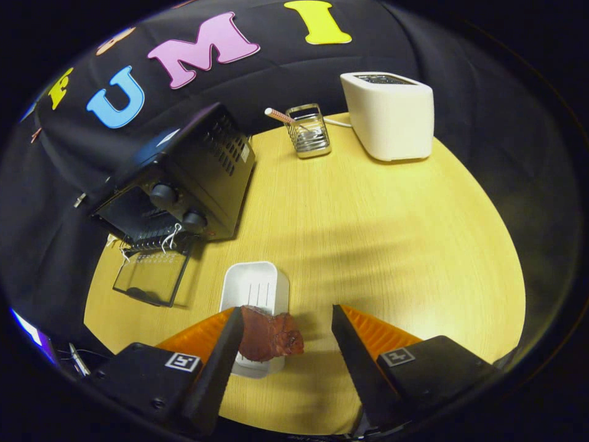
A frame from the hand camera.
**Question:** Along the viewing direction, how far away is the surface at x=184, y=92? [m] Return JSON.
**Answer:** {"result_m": 0.493}

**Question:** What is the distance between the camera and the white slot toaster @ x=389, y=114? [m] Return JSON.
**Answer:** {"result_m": 0.220}

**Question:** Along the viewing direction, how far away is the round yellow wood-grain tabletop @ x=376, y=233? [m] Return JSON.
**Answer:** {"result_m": 0.247}

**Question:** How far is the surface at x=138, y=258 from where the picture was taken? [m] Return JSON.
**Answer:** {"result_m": 0.387}

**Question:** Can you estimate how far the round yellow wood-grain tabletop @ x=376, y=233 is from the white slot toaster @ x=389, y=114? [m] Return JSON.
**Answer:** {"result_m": 0.191}

